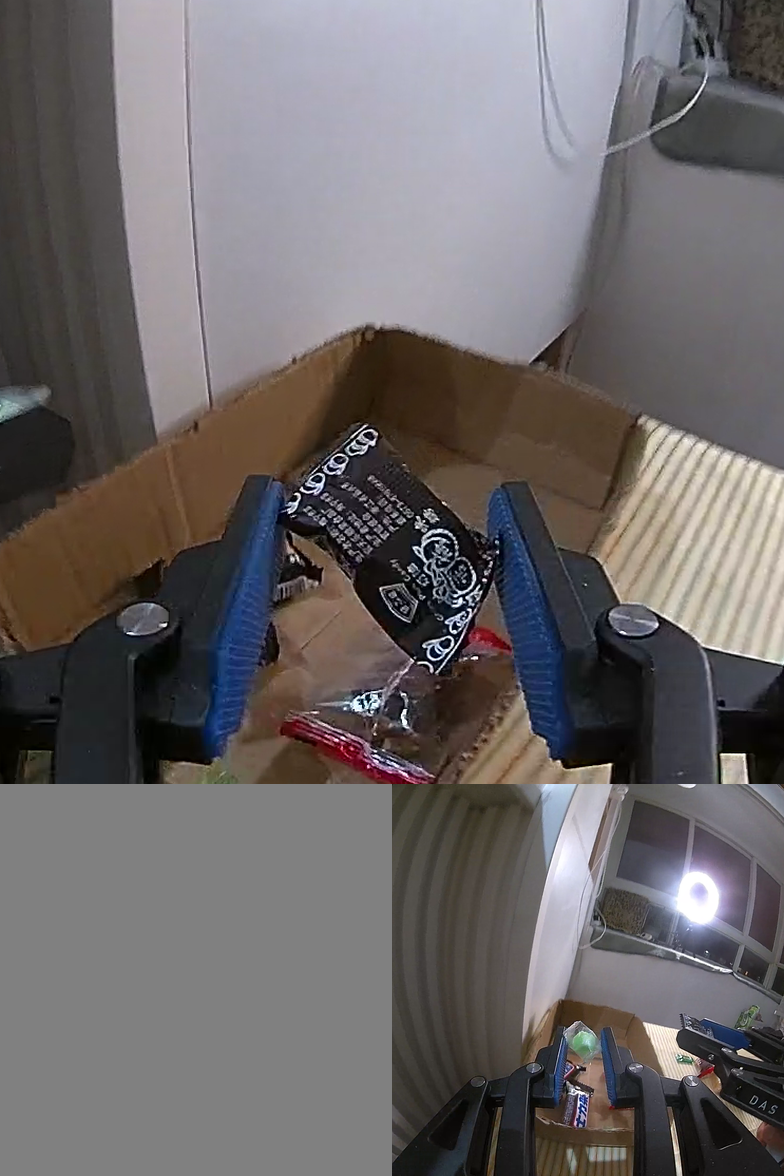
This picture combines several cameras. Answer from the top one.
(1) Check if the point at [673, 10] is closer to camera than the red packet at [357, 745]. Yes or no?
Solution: no
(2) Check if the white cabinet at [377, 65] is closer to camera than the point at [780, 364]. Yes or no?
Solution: yes
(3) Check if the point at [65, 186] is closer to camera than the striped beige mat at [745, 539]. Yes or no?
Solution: yes
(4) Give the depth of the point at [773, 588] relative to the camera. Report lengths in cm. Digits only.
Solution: 27.8
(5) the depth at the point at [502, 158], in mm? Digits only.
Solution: 499
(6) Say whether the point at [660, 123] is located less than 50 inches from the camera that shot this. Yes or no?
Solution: yes
